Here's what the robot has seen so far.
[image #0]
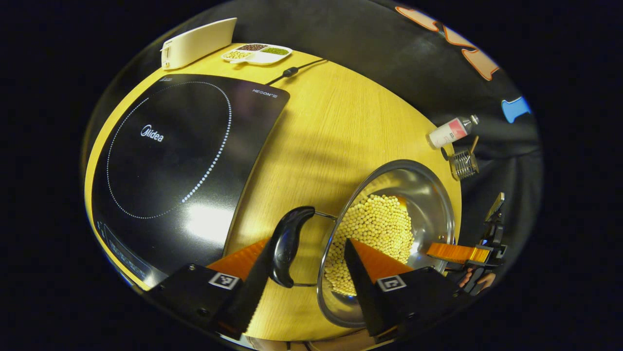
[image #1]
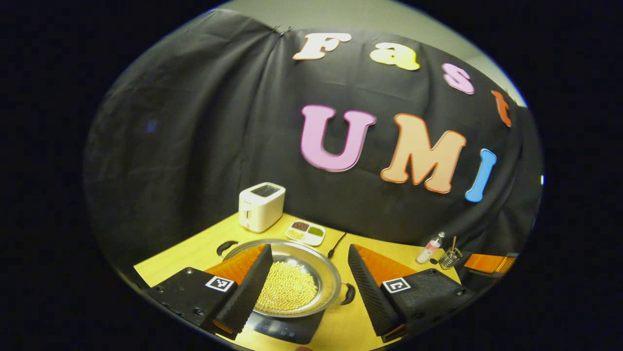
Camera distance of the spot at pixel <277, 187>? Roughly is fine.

It's roughly 70 centimeters from the lens.

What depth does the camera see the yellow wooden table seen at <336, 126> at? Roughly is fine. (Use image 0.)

It's roughly 24 centimeters from the lens.

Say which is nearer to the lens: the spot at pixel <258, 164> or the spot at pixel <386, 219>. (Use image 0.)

The closer one is the spot at pixel <258, 164>.

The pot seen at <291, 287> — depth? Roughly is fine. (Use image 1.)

Roughly 30 centimeters from the viewpoint.

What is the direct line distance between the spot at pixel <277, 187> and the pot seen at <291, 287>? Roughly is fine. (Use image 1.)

About 49 centimeters.

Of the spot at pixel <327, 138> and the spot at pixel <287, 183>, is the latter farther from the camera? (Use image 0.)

no

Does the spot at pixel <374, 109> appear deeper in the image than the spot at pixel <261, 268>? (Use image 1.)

yes

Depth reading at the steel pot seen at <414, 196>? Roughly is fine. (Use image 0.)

Looks like 22 centimeters.

